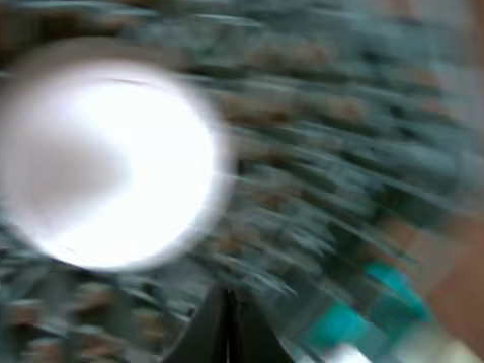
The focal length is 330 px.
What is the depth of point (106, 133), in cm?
14.1
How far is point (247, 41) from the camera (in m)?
0.237
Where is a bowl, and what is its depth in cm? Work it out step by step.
Position in the image: (101, 164)
Opposite edges: (50, 256), (161, 66)
Span in pixels = sqrt((161 - 50)^2 + (256 - 66)^2) = 220 px
True span: about 9.8 cm
Distance from the camera = focal length * true span / span in pixels = 330 * 9.8 / 220 = 14.7 cm
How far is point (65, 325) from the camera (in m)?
0.249
